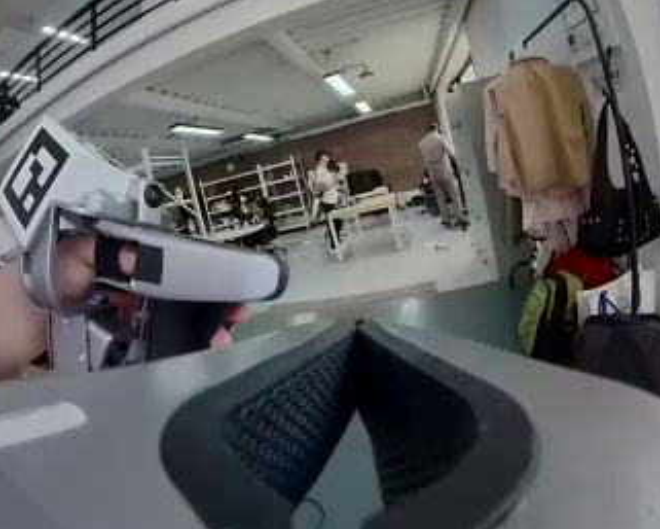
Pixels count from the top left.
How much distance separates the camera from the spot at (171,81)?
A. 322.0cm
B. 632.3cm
A.
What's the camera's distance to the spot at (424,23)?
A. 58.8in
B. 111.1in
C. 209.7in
B.
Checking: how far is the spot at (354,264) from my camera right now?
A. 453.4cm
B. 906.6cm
A.
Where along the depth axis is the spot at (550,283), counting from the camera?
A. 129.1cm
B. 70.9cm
A.
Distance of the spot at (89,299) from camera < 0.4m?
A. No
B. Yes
B.
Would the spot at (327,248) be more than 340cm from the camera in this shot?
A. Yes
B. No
A.
